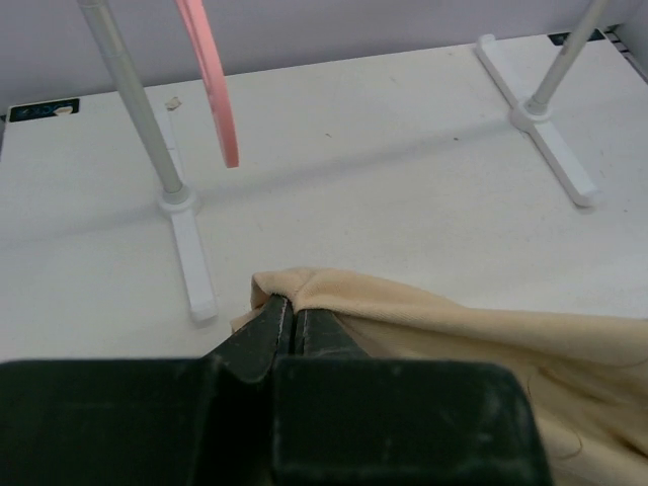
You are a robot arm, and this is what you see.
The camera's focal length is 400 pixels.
Q1. Please tell me the depth of the spot at pixel (542,230) as seen from the camera. Give it in m. No need to be exact. Reply in plain English.
A1. Looks like 0.57m.

Q2. From where this photo was taken, how far away is the spot at pixel (629,187)? Give it in m. No need to be exact. Reply in plain English.
A2. About 0.60m.

Q3. distance the spot at pixel (319,324) and the spot at pixel (236,50)
Give it in m. No need to be exact. Reply in plain English.
A3. I'd say 0.69m.

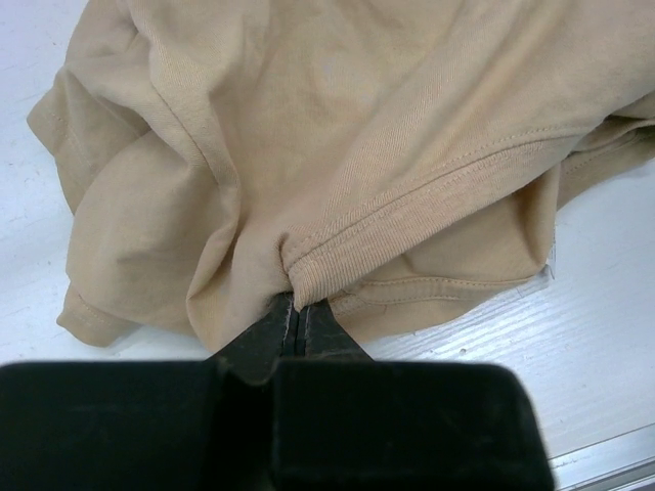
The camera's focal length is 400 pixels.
Q4. Please tell me the depth of the spot at pixel (346,303) as seen from the camera. Give it in m. No need to be exact. Reply in plain English.
A4. Looks like 0.18m.

Q5. From where this photo was taken, how far away is the spot at pixel (247,70)? Give it in m. No need to be exact. Reply in plain English.
A5. About 0.18m.

Q6. distance the spot at pixel (356,303) and the spot at pixel (548,435)
Give it in m. No need to be exact. Reply in plain English.
A6. I'd say 0.13m.

